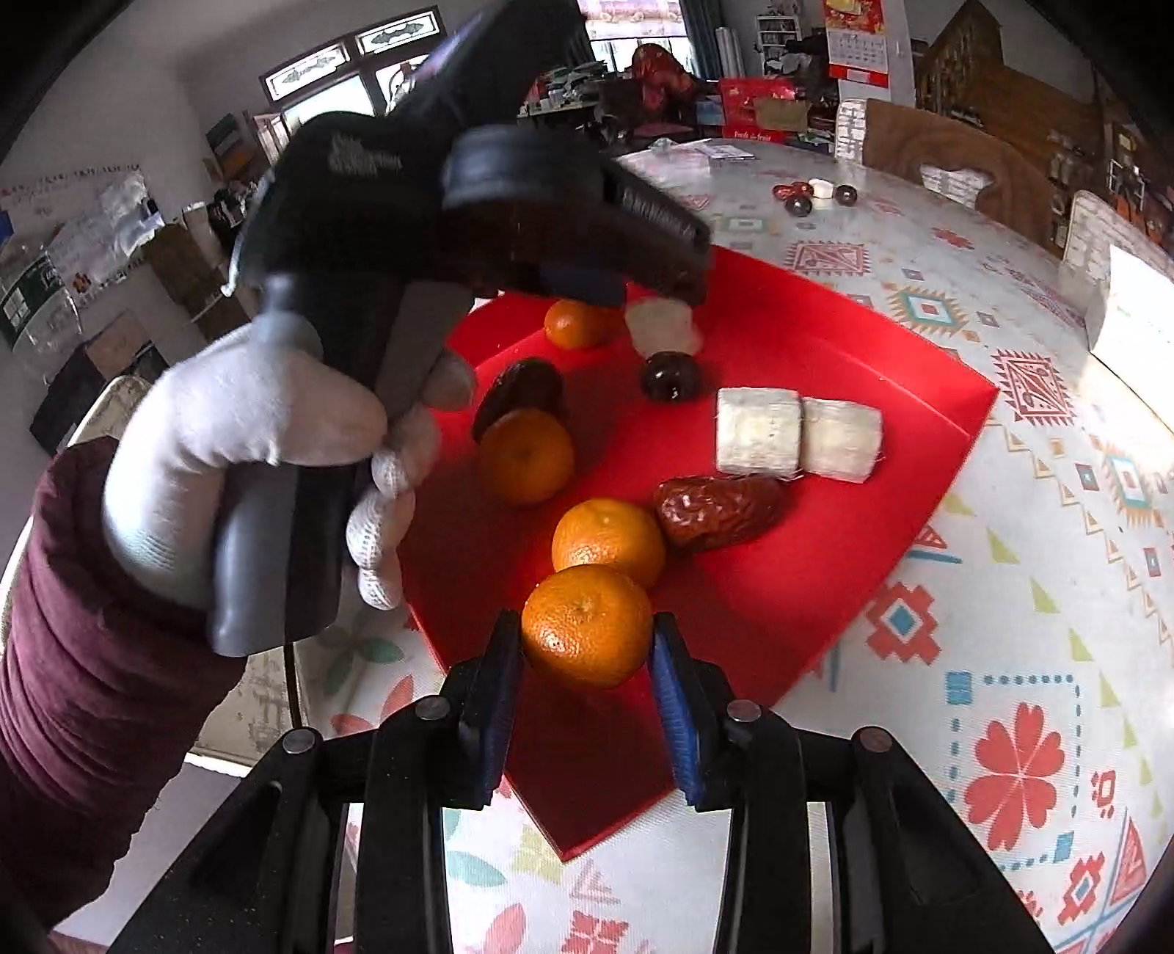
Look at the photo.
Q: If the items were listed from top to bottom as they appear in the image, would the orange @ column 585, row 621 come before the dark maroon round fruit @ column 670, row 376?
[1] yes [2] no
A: 2
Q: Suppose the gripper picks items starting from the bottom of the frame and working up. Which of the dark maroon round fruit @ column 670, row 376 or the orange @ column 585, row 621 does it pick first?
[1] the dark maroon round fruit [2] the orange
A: 2
